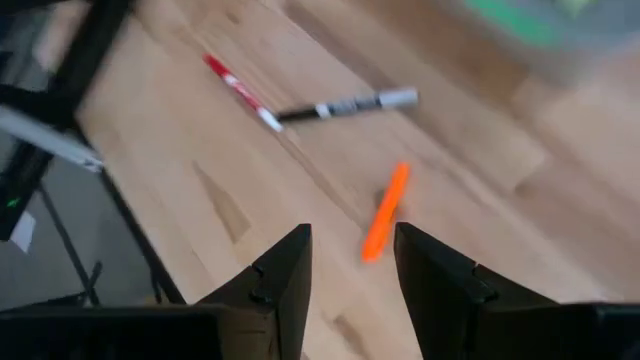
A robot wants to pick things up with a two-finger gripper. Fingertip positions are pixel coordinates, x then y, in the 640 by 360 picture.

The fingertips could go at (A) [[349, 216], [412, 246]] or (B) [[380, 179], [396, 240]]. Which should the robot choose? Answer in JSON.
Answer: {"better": "A", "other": "slips"}

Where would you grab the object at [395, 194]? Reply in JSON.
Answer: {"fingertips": [[369, 205], [405, 219]]}

